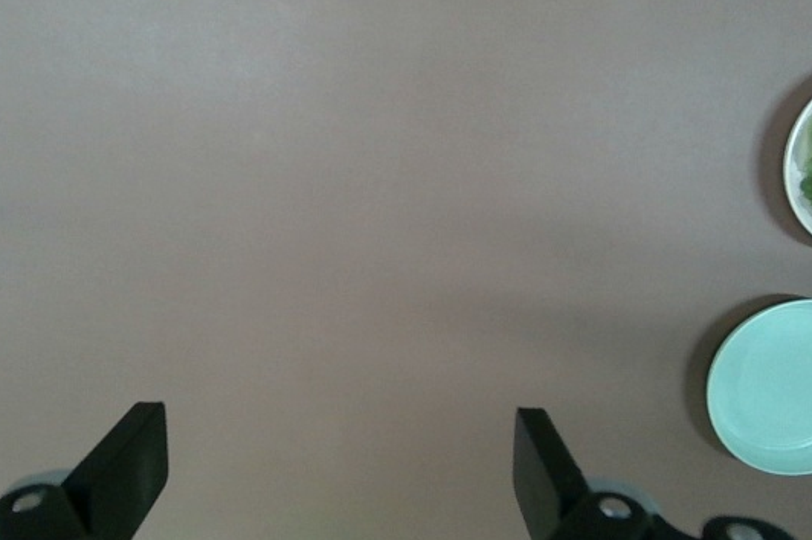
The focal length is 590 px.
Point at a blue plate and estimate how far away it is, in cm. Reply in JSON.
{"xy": [786, 374], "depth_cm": 63.0}
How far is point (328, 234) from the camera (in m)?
0.624
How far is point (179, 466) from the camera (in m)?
0.669
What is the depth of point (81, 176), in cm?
61.7
